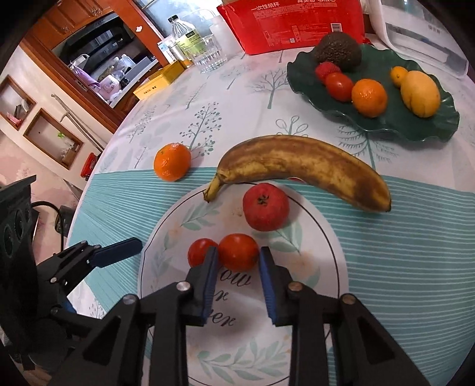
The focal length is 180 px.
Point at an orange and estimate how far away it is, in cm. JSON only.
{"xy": [172, 161], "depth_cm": 18.4}
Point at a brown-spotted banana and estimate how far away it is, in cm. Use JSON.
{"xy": [302, 166], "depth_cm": 11.8}
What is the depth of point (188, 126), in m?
0.26
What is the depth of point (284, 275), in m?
0.09
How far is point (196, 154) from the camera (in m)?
0.22
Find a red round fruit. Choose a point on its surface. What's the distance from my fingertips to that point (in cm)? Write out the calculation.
Where the fingertips would meet: at (239, 254), depth ~ 12.9 cm
Red round fruit: at (265, 206), depth ~ 12.1 cm
Forward = object depth - fingertip depth = 12.1 - 12.9 = -0.8 cm
Right of the fingertips ~ 1.7 cm
Down from the fingertips ~ -3.5 cm
Total distance = sqrt(forward**2 + right**2 + down**2) = sqrt((-0.8)**2 + 1.7**2 + (-3.5)**2) = 4.0 cm
